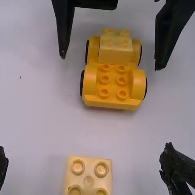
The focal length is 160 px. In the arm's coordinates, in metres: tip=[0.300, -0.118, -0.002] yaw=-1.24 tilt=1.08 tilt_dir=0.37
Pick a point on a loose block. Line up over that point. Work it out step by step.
Loose block: pixel (89, 176)
Where the gripper would land: (84, 165)
Error right in the picture ~ 0.002 m
Error up in the picture ~ -0.008 m
Picture right, in the arm's axes = (cos(yaw), sin(yaw)) = (cos(-1.24), sin(-1.24)) = (0.325, -0.946)
Picture up, in the arm's axes = (-sin(yaw), cos(yaw)) = (0.946, 0.325)
Move = error right * picture right + error up * picture up = 0.002 * (0.325, -0.946) + (-0.008) * (0.946, 0.325) = (-0.007, -0.004) m
Target = tip + move = (0.300, -0.118) + (-0.007, -0.004) = (0.293, -0.122) m
Distance to move = sqrt((-0.007)**2 + (-0.004)**2) = 0.008 m
Already lined up (within 0.02 m)? 0.008 < 0.02, so yes
